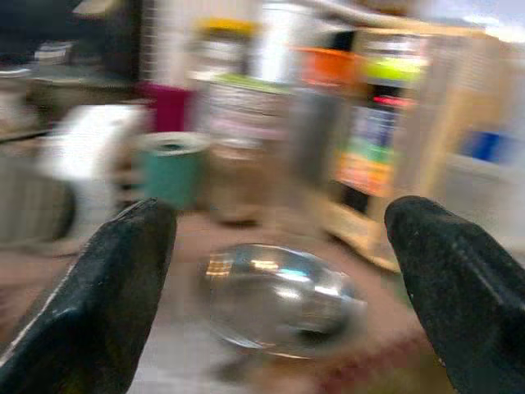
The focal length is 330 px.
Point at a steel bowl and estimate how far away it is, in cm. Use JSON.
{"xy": [277, 300], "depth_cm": 31.7}
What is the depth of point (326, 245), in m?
0.457
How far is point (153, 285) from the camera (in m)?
0.078
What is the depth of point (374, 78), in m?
0.389
